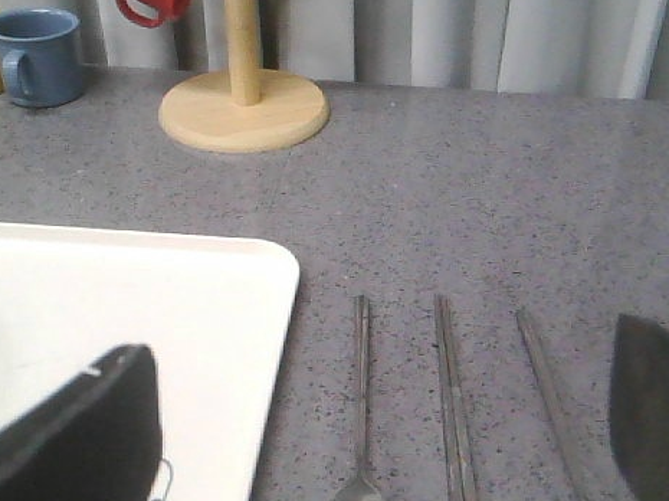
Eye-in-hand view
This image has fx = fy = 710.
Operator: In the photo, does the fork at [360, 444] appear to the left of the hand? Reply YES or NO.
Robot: YES.
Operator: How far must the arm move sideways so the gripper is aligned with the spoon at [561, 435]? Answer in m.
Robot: 0.089 right
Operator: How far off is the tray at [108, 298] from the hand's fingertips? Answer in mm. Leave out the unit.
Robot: 353
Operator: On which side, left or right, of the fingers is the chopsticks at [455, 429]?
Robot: right
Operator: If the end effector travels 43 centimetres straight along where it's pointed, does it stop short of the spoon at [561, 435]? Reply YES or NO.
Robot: NO.
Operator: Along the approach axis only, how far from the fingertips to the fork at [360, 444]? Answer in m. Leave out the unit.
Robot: 0.188
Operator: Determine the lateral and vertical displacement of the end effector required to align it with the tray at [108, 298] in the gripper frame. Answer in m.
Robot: 0.166 left, 0.136 down
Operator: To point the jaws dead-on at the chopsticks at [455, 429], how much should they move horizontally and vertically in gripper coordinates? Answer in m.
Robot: 0.035 right, 0.167 down
